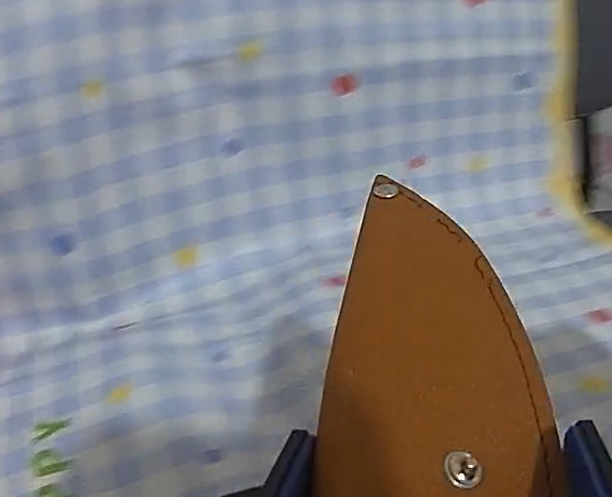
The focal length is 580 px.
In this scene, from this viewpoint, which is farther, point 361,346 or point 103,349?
point 103,349

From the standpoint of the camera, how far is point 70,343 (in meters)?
0.350

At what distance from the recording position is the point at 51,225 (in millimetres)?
351

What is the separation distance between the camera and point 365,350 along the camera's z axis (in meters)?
0.128

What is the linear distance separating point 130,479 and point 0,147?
0.208m

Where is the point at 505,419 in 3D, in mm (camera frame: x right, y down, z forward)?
(41, 36, 113)

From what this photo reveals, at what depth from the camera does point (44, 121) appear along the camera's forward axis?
32.1cm

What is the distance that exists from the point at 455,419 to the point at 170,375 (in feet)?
0.724

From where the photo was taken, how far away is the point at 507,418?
0.373ft

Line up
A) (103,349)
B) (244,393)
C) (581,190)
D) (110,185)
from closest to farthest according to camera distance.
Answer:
(244,393) → (103,349) → (110,185) → (581,190)

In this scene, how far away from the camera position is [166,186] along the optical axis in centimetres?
38.3

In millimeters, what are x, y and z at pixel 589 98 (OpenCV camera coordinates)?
(253, -144, 474)

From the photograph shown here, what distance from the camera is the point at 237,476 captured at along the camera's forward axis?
0.764ft

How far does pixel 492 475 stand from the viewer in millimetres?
102

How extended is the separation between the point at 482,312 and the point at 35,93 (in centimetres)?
29.4

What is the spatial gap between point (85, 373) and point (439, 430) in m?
0.254

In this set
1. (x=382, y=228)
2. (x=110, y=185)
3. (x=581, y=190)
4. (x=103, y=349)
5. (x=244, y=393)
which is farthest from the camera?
(x=581, y=190)

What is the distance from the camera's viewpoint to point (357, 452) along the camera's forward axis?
10.7cm

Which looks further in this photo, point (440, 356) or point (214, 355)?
point (214, 355)

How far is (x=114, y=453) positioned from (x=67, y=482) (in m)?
0.028

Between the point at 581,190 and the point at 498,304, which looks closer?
the point at 498,304

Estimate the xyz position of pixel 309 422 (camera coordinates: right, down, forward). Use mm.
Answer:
(0, 83, 271)

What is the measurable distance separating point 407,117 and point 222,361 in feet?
0.755
